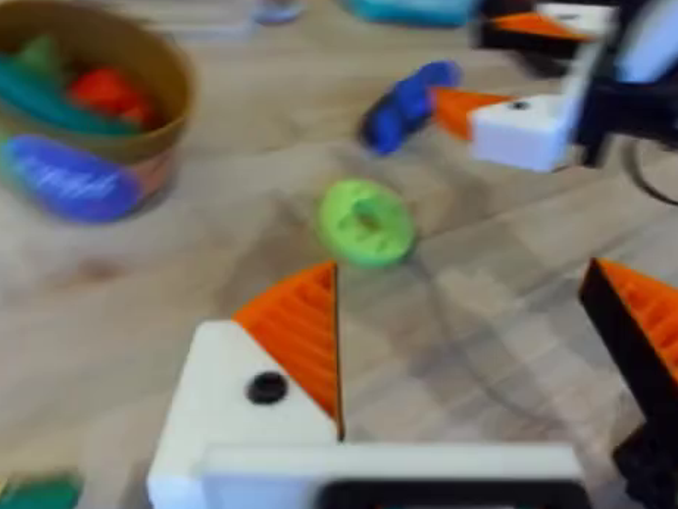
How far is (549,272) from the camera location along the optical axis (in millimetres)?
572

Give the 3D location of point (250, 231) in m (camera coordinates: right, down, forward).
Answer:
(-0.073, -0.019, 0.443)

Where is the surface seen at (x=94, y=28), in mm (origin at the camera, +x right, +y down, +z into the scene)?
(-177, -163, 386)

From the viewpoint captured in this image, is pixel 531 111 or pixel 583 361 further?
pixel 583 361

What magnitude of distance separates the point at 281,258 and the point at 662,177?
662 mm

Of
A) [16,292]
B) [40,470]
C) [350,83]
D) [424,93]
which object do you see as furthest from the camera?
[350,83]

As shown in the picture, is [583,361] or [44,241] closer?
[44,241]

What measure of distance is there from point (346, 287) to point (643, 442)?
0.292 meters

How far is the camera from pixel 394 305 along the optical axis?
18.18 inches

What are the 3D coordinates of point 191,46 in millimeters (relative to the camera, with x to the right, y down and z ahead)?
(-151, -214, 550)

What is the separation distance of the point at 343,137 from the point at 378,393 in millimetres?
277

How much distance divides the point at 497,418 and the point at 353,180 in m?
0.255

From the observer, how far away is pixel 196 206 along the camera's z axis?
1.428 feet

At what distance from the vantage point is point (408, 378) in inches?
16.79

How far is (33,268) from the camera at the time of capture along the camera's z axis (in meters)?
0.354

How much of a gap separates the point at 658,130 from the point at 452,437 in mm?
260

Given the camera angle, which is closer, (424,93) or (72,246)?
(72,246)

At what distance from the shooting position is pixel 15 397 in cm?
30.8

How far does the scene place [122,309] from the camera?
36.2 centimetres

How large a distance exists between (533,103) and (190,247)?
26.5cm

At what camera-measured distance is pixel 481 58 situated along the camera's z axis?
2.634 feet

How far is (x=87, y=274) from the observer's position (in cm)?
36.6

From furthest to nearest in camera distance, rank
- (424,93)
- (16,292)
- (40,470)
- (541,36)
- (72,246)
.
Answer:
1. (424,93)
2. (541,36)
3. (72,246)
4. (16,292)
5. (40,470)
